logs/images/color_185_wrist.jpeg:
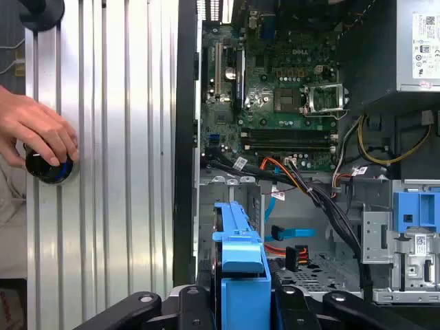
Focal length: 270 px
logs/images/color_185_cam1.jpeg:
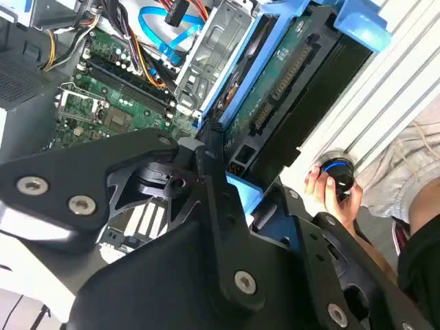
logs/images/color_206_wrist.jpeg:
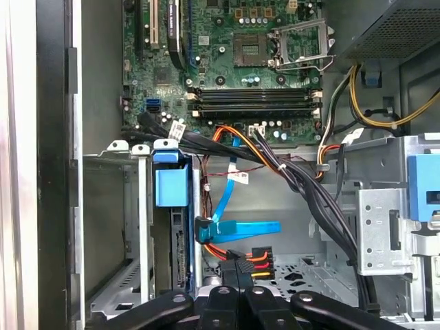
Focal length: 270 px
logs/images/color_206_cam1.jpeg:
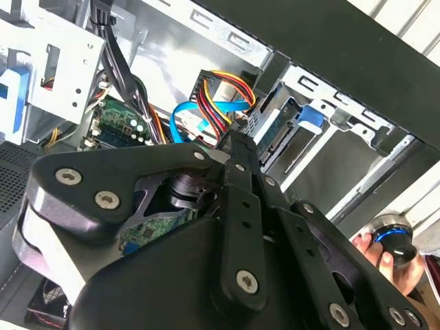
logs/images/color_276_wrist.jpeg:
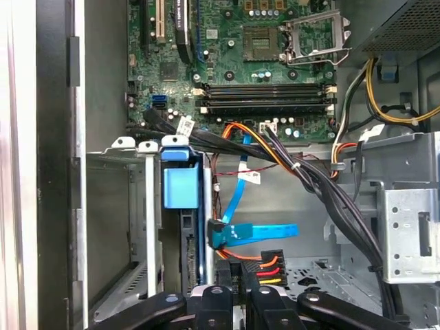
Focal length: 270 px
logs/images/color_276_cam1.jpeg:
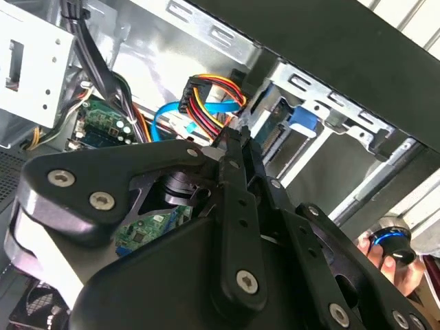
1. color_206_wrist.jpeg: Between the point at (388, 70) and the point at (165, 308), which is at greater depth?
The point at (388, 70)
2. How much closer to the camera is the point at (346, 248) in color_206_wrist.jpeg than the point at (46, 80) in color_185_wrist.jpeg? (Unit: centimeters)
24.9 cm
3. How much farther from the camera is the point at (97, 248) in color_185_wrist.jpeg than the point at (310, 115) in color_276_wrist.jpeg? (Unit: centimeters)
14.7 cm
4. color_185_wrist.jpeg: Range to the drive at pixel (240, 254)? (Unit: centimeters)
11.5 cm
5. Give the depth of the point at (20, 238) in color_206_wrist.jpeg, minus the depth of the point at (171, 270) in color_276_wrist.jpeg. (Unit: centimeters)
16.6 cm
